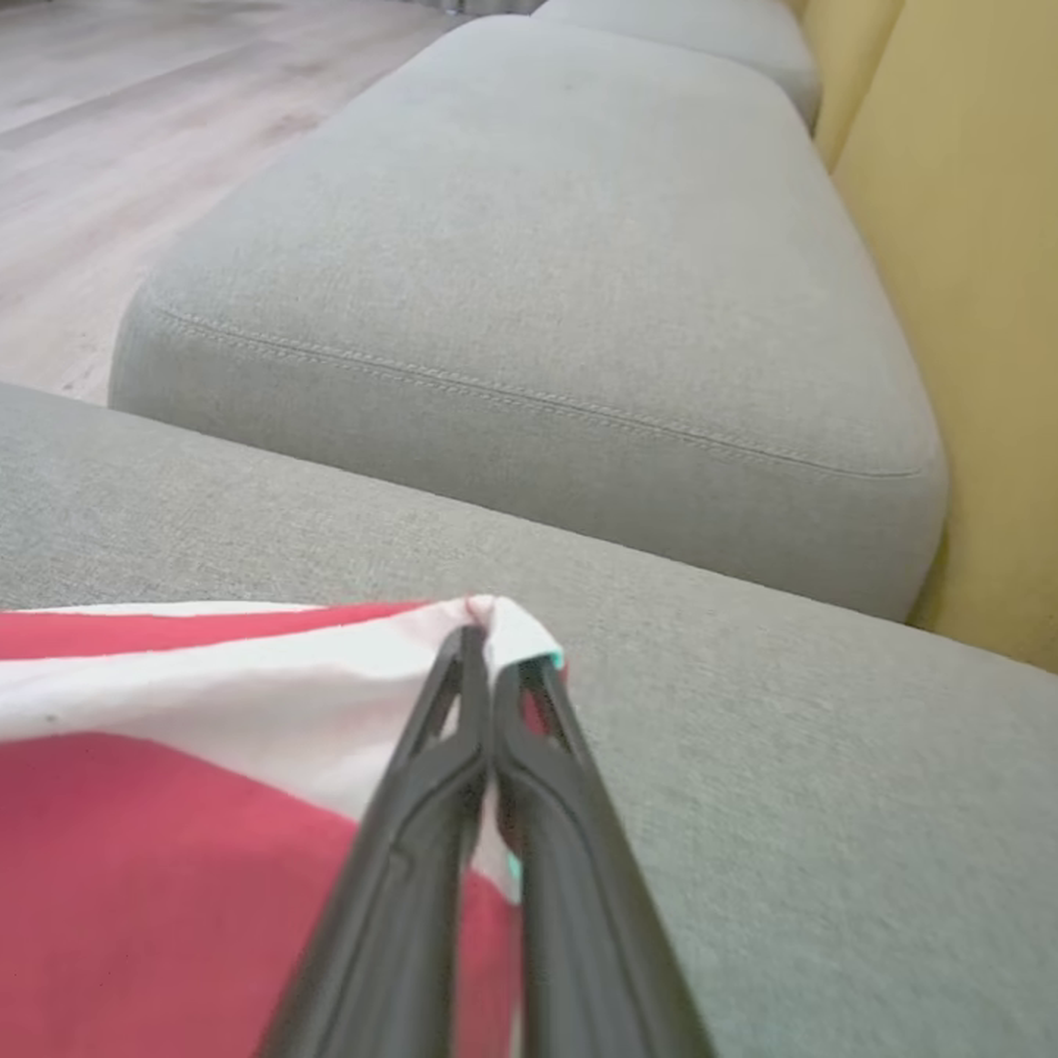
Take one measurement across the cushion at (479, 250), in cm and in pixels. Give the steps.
Physical span ≈ 50.3 cm
Endpoints: (244, 187), (913, 367)
Span in pixels = √((913 - 244)² + (367 - 187)²) = 693 px
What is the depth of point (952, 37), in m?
0.78
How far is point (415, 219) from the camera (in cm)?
51.1
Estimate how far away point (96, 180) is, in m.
1.37
